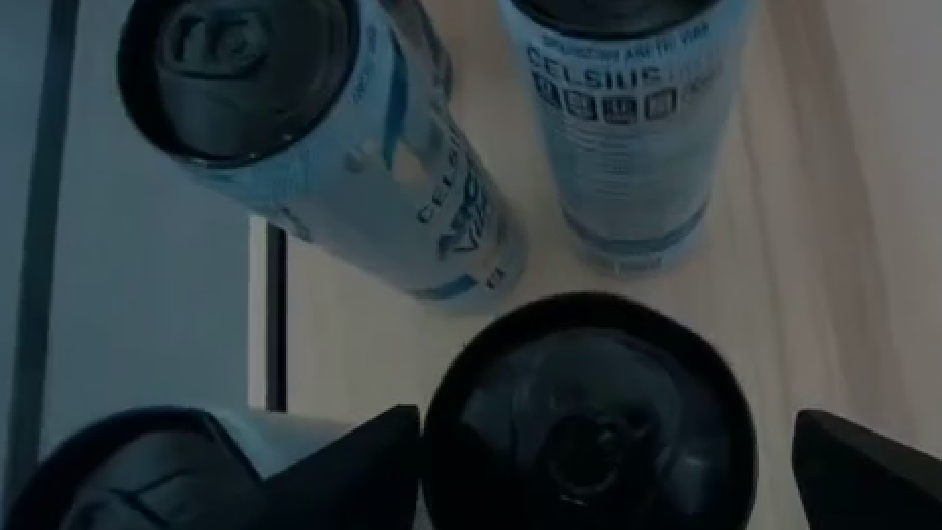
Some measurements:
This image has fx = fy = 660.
Q1. Where is the can at <281, 92> vertically relative to where my hand is pointing, in the wrist camera image?
A1. up by 5.5 cm

Q2. How much more must the gripper move forward for its fingers to be level with the can at <281, 92>?
A2. roughly 4.4 cm

